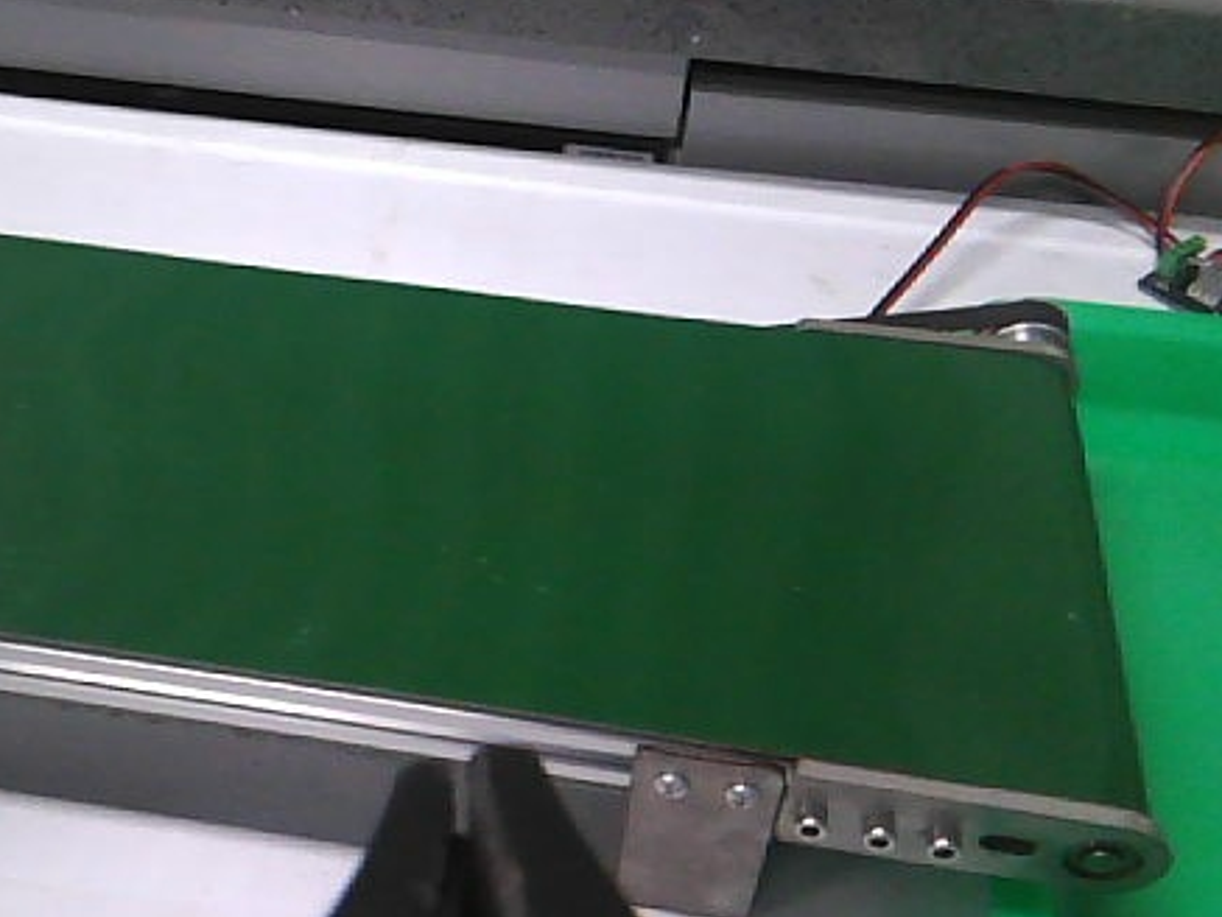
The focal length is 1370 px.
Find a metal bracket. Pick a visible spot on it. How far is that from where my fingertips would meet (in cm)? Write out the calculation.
Where the fingertips would meet: at (490, 865), depth ≈ 11.7 cm
Metal bracket: at (703, 812), depth ≈ 31.6 cm
Forward = object depth - fingertip depth = 31.6 - 11.7 = 19.9 cm
Right of the fingertips ≈ 5.4 cm
Down from the fingertips ≈ 4.2 cm
Straight-line distance = sqrt(forward^2 + right^2 + down^2) = sqrt(19.9^2 + 5.4^2 + 4.2^2) = 21.0 cm
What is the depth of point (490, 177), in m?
0.572
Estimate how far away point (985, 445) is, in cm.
37.0
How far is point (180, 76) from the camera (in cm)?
59.0
